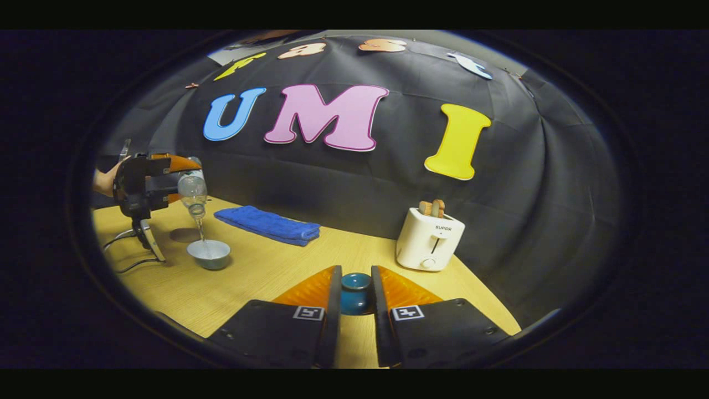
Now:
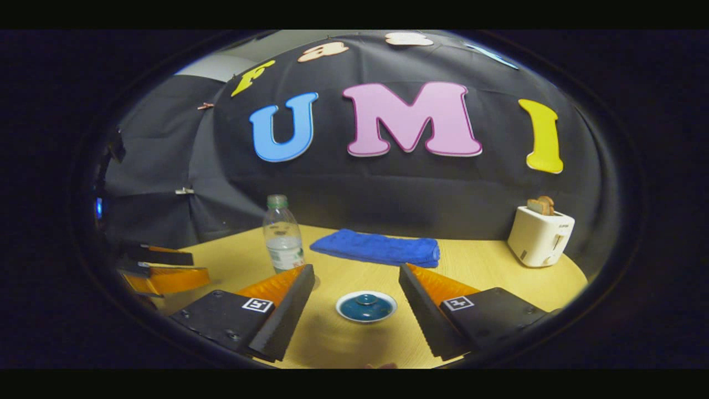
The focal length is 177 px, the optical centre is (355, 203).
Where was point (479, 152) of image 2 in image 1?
[372, 149]
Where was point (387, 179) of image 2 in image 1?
[288, 165]
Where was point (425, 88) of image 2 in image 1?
[347, 91]
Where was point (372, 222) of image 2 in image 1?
[272, 203]
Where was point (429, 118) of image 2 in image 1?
[335, 116]
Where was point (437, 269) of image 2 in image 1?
[305, 248]
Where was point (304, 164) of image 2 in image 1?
[232, 145]
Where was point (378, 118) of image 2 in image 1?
[295, 113]
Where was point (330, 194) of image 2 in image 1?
[245, 174]
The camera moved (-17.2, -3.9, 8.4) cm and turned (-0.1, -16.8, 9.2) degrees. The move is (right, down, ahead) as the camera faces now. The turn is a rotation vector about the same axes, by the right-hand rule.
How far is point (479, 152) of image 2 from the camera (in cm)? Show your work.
Same point in image 1: (372, 149)
Lens distortion: too large to triangulate
Depth ≈ 38.4 cm
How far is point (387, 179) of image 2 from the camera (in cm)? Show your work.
Same point in image 1: (288, 165)
Lens distortion: too large to triangulate
Depth ≈ 51.6 cm
